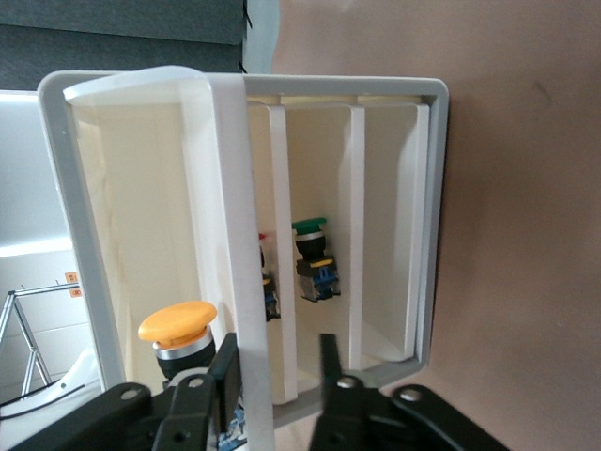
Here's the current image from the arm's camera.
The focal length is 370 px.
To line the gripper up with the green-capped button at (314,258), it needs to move 2.0 cm right.
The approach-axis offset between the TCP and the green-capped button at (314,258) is 19.1 cm.
